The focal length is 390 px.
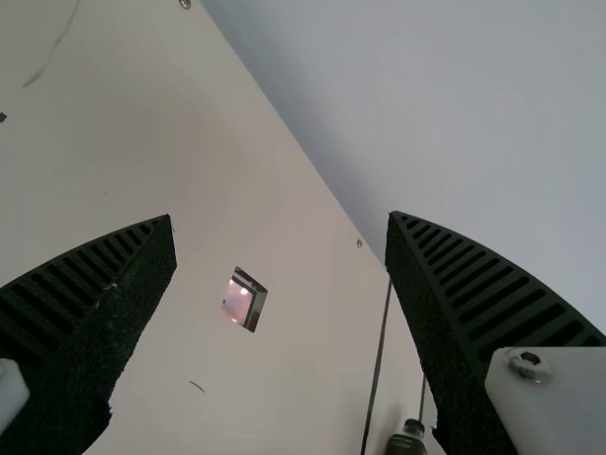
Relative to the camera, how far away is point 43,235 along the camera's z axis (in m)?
0.250

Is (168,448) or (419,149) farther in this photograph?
(419,149)

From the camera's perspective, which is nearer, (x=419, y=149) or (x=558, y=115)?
(x=558, y=115)

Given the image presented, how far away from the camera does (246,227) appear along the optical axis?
0.407 metres

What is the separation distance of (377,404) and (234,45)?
592 mm

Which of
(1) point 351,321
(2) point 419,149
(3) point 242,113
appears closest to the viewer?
(3) point 242,113

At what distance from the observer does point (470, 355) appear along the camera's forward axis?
0.249ft

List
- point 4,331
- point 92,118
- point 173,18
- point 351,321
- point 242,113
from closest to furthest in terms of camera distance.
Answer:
point 4,331, point 92,118, point 173,18, point 242,113, point 351,321

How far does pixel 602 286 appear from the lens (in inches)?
24.16

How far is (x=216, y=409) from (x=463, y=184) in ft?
1.362

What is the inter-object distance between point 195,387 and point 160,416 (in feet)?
0.126

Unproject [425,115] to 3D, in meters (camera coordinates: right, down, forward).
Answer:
(0.145, -0.133, 0.452)

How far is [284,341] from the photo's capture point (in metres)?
0.456

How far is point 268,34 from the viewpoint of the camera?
40.7 cm

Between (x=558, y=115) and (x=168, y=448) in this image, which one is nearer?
(x=168, y=448)

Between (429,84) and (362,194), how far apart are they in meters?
0.211

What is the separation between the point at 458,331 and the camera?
81mm

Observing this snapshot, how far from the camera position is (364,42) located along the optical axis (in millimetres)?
393

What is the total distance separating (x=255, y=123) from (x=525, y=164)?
337 millimetres

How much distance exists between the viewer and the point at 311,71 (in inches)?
17.09

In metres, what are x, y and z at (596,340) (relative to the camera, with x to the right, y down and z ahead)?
(0.058, 0.022, 0.075)

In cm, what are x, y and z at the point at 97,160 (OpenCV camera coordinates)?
(-15.0, -4.9, 27.9)

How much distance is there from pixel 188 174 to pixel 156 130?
47mm
